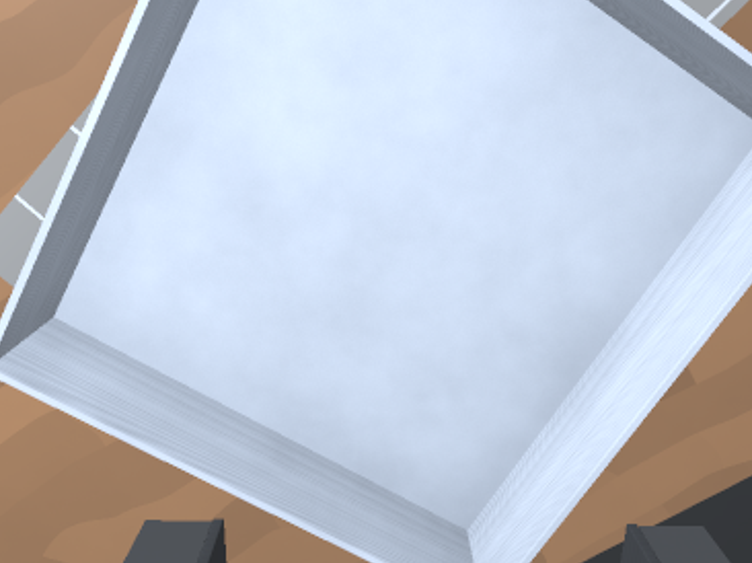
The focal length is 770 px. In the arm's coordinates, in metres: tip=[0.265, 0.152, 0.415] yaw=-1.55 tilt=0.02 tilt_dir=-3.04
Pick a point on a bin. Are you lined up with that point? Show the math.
Bin: at (405, 218)
Going straight down, the gripper lands at: (387, 220)
Gap right in the image ≈ 0.010 m
Gap up in the image ≈ 0.001 m
Image right, in the arm's axes = (cos(yaw), sin(yaw)) = (cos(-1.55), sin(-1.55)) = (0.021, -1.000)
Image up, in the arm's axes = (-sin(yaw), cos(yaw)) = (1.000, 0.021)
Move = gap right × image right + gap up × image up = 0.010 × (0.021, -1.000) + 0.001 × (1.000, 0.021) = (0.001, -0.010) m
Target = tip + move = (0.265, 0.152) + (0.001, -0.010) = (0.266, 0.142) m
Length of the move = √(0.001² + (-0.010)²) = 0.010 m
Lined up (within 0.02 m)? 0.010 < 0.02, so yes
